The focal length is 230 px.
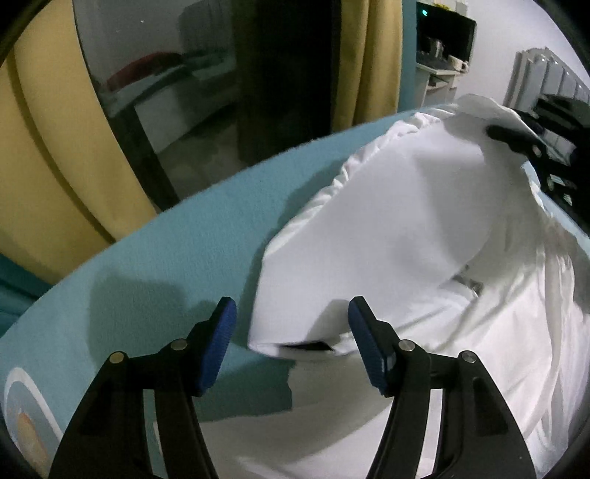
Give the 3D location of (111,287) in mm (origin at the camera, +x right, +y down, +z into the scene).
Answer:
(-159, 41, 150)

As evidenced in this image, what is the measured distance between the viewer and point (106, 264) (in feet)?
0.538

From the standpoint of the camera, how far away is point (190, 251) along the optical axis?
16.6 cm

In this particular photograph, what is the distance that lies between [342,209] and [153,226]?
0.169 metres

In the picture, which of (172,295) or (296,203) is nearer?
(172,295)

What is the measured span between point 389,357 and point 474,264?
0.126 metres

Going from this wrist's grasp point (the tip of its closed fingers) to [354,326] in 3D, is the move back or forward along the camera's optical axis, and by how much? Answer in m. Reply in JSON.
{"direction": "back", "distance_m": 0.035}

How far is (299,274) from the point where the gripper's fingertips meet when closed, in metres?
0.020

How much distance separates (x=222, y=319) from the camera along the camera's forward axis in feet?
0.296

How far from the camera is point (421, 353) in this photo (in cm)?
6.2

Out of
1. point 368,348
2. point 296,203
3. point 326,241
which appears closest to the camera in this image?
point 368,348

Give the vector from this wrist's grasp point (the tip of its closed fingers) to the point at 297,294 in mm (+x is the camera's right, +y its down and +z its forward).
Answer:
(3, -2, 6)

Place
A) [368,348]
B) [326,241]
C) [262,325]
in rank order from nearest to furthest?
[368,348]
[262,325]
[326,241]

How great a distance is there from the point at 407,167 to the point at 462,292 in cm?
11.3

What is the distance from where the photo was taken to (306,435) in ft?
0.305

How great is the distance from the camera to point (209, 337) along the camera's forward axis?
7.8 centimetres

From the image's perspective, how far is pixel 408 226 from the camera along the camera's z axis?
5.76 inches

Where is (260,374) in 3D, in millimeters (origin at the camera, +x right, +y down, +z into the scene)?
(-19, 79, 118)

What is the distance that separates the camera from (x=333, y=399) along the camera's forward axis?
0.343 feet

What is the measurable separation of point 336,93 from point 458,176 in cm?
64.9

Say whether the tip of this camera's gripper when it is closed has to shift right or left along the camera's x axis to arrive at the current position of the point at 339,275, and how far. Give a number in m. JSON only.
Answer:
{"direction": "right", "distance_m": 0.029}

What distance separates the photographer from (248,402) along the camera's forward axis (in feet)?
0.354

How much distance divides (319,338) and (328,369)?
0.020 m

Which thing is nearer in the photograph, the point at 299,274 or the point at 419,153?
the point at 299,274

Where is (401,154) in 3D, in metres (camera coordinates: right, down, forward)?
(0.098, -0.078, 0.180)

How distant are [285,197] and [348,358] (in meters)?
0.134

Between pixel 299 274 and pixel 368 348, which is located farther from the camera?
pixel 299 274
